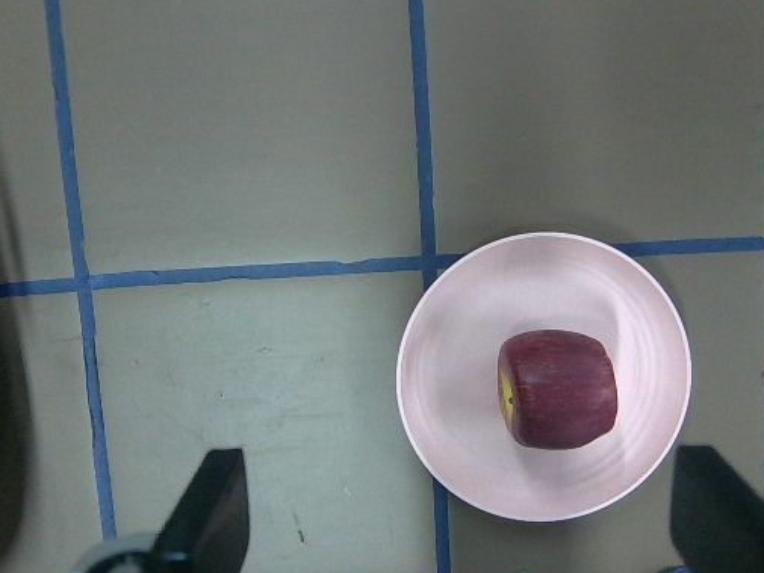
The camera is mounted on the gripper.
To fix the centring error on the apple, should the camera be rotated left or right? -> Right
Which side edge, right or left, could the apple reach only after the longer sideways trip? -> Left
